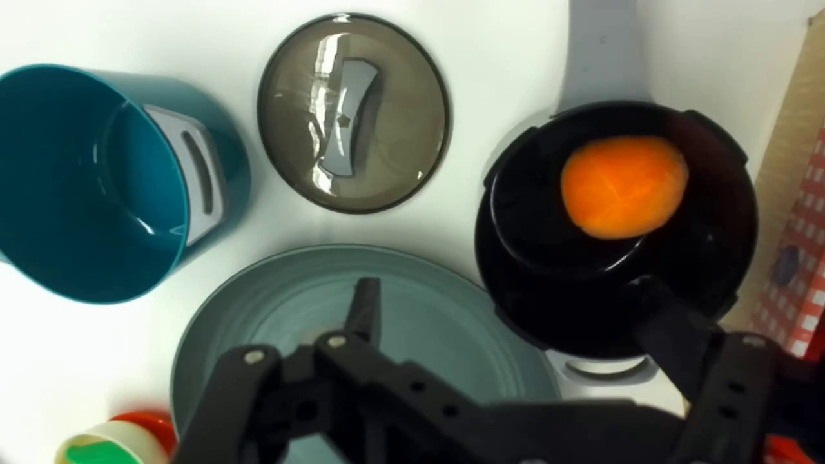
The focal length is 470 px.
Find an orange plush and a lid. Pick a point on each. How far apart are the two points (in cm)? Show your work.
Orange plush: at (626, 171), depth ≈ 22.5 cm
Lid: at (353, 115), depth ≈ 25.8 cm
Offset in the image plane ≈ 13.9 cm
Depth offset = 25.8 - 22.5 = 3.3 cm
Total distance = sqrt(offset in the image plane^2 + depth offset^2) = sqrt(13.9^2 + 3.3^2) = 14.3 cm
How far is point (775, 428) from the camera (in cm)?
11.5
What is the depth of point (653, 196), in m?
0.224
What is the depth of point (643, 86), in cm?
18.9
